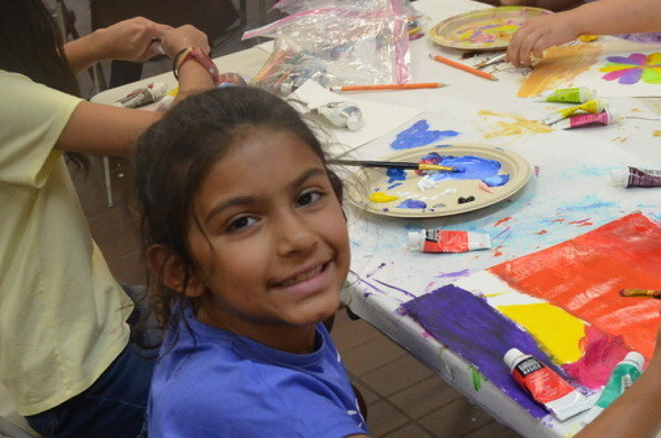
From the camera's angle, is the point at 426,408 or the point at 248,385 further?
the point at 426,408

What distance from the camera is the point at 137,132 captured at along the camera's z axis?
5.54 ft

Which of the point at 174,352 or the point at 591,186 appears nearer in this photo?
the point at 174,352

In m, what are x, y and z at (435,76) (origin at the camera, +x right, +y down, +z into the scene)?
(0.23, -0.31, 2.23)

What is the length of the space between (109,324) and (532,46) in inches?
40.7

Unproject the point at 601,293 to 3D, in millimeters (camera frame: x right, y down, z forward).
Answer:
(352, 97, 1301)

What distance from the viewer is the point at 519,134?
1.84 meters

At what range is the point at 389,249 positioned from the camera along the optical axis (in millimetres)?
1527

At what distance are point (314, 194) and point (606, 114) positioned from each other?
2.75 feet

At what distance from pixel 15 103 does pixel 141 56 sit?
0.69 metres

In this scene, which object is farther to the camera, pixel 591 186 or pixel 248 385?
pixel 591 186

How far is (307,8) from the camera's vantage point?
2655mm

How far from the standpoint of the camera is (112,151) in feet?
5.58

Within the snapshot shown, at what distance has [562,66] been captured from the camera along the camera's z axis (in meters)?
2.14

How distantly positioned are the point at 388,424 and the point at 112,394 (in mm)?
1002

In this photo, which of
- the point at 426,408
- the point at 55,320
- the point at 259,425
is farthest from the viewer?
the point at 426,408

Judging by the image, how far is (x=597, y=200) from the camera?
1.56 meters

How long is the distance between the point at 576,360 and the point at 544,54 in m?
1.12

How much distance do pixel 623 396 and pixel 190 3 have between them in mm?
2959

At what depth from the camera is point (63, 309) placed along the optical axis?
5.69 feet

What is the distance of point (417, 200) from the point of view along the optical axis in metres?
1.63

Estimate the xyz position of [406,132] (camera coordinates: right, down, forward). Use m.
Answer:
(0.15, -0.16, 1.94)

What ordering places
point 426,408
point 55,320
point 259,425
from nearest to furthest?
point 259,425 → point 55,320 → point 426,408
